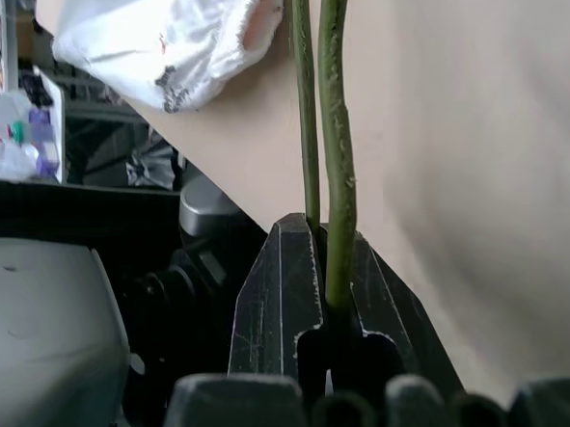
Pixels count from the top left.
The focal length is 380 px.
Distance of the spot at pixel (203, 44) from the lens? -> ~14.7 centimeters
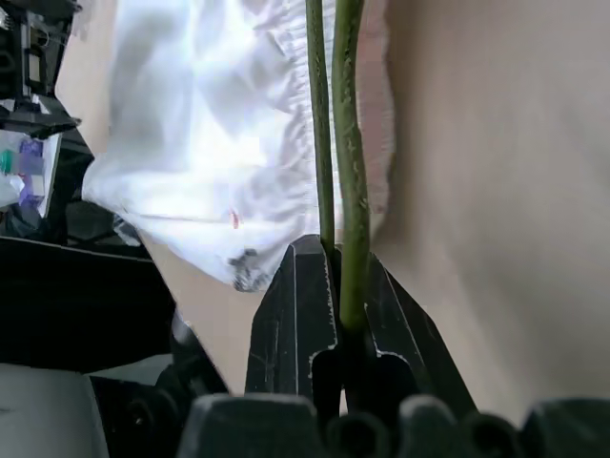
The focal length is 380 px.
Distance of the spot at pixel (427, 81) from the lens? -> ~14.7 centimeters
